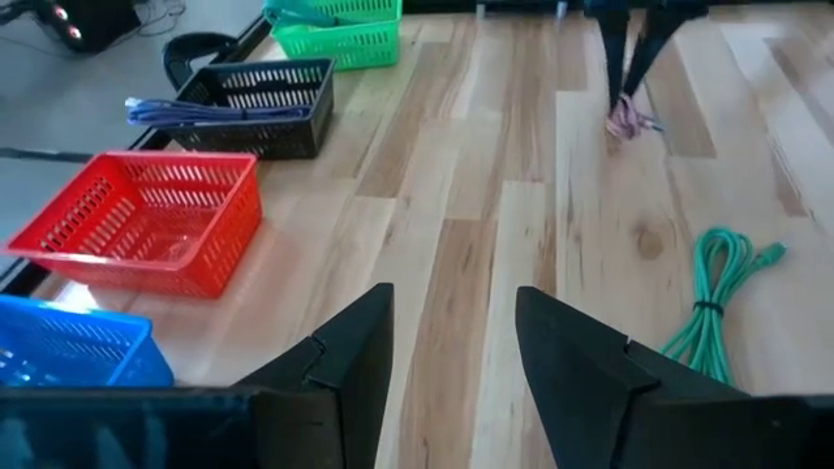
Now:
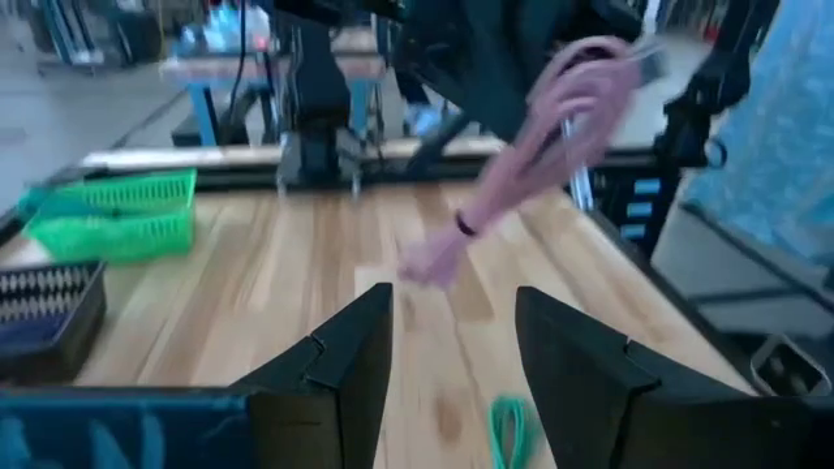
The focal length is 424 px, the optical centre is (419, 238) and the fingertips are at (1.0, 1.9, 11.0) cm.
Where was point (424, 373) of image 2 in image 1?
[626, 199]
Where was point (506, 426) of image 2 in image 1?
[715, 255]
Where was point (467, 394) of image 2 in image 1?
[672, 225]
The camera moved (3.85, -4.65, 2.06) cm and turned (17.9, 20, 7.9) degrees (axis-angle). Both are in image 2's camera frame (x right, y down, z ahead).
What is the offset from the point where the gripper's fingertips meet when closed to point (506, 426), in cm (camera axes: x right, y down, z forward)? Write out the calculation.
In image 1: (715, 255)
Lens distortion: small
With the camera's turn undone = (715, 255) rotated by (-17.9, -20, -7.9) degrees = (548, 353)
Disparity in y = 353 - 426 = -73 px
Pixels from centre = 353 - 238 = 115 px
Depth = (focal length · move down - pixels from centre · move ahead) / disparity = (424 · (-4.65) - 115 · 2.06) / (-73) = (-1971.6 - 236.9) / (-73) = -2208.5 / (-73) = 30.3 cm
Right of the camera ≈ 6.2 cm
Down from the camera ≈ 13.6 cm
From the fingertips = (right, down, depth) - fingertips = (6.2, 13.6, 30.3) - (1.0, 1.9, 11.0) = (5.2, 11.7, 19.3) cm
Would the fingertips close on that exact spot? no
